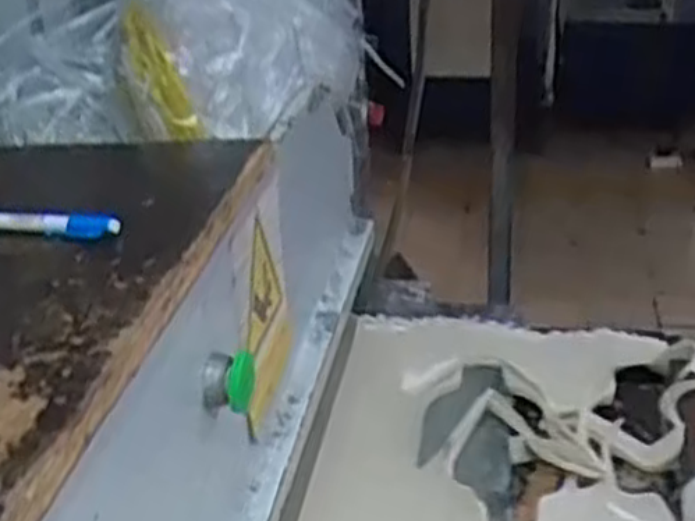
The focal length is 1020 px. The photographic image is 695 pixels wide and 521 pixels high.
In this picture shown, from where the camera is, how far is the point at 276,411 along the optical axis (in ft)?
2.65

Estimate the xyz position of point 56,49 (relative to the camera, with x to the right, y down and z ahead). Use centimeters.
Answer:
(-28.8, -20.9, 102.0)

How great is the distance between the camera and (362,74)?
109.4cm

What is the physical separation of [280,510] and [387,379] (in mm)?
325

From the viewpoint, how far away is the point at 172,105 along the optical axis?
85.1 cm

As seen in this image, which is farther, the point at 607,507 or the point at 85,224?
the point at 607,507

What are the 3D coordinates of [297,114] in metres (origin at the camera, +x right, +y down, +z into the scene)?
(-0.044, -0.129, 0.908)

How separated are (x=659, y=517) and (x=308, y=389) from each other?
0.30m

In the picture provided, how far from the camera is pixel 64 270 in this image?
587 mm

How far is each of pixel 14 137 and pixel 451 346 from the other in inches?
18.82

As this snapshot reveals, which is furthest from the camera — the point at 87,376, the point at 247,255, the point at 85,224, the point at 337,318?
the point at 337,318

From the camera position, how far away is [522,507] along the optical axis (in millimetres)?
847

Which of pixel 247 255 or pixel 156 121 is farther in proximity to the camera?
pixel 156 121

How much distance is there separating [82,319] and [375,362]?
559mm

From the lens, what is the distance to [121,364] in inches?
19.52

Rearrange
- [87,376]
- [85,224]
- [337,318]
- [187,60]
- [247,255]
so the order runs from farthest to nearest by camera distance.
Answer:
[337,318] → [187,60] → [247,255] → [85,224] → [87,376]

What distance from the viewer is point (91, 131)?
0.95 m

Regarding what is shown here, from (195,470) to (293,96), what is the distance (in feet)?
1.18

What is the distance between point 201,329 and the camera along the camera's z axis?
0.63m

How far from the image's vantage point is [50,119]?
95.5cm

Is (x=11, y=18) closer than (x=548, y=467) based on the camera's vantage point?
No

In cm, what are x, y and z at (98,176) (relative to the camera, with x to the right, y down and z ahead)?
(-18.2, -6.1, 75.1)

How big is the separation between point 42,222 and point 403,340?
0.52 meters
